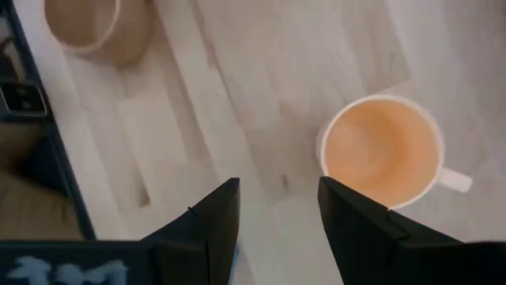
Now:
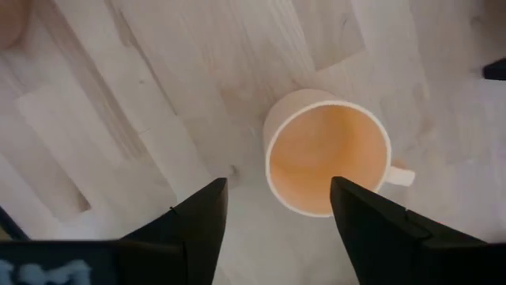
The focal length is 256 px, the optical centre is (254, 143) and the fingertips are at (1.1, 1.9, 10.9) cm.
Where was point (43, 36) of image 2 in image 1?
[154, 62]
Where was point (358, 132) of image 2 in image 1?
[409, 135]
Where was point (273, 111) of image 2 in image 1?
[324, 124]
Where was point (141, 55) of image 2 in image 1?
[220, 75]
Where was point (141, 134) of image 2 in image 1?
[206, 138]
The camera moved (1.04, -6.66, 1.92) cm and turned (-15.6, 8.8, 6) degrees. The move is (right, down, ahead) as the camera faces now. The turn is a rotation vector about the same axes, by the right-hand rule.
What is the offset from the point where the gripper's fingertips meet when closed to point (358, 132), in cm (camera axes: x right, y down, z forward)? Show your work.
Same point in image 1: (409, 135)
Lens distortion: small
Corrected for the turn = (409, 135) rotated by (15.6, -8.8, -6) degrees = (361, 52)
Shift in y = 52 − 132 = -80 px
Pixels from centre = 52 − 143 = -91 px
Depth = (focal length × move down − pixels from centre × move ahead) ÷ shift = (256 × (-6.66) − (-91) × 1.92) ÷ (-80) = (-1704.96 − (-174.72)) ÷ (-80) = -1530.24 ÷ (-80) = 19.1 cm
Right of the camera = (x − centre x) × depth ÷ focal length = (358 − 254) × 19.1 ÷ 256 = 7.8 cm
Down from the camera = (y − centre y) × depth ÷ focal length = (132 − 143) × 19.1 ÷ 256 = -0.8 cm
Offset = (right, down, depth) − fingertips = (7.8, -0.8, 19.1) − (1.1, 1.9, 10.9) = (6.7, -2.7, 8.2) cm
Would closing now pinch that exact spot? no
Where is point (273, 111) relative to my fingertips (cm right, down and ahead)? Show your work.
Same point in image 1: (324, 124)
Lens distortion: small
Corrected for the turn = (324, 124) rotated by (15.6, -8.8, -6) degrees = (280, 47)
Shift in y = 47 − 111 = -64 px
Pixels from centre = 47 − 143 = -96 px
Depth = (focal length × move down − pixels from centre × move ahead) ÷ shift = (256 × (-6.66) − (-96) × 1.92) ÷ (-64) = (-1704.96 − (-184.32)) ÷ (-64) = -1520.64 ÷ (-64) = 23.8 cm
Right of the camera = (x − centre x) × depth ÷ focal length = (273 − 254) × 23.8 ÷ 256 = 1.8 cm
Down from the camera = (y − centre y) × depth ÷ focal length = (111 − 143) × 23.8 ÷ 256 = -3.0 cm
Offset = (right, down, depth) − fingertips = (1.8, -3.0, 23.8) − (1.1, 1.9, 10.9) = (0.7, -4.9, 12.9) cm
Would closing now pinch that exact spot? no
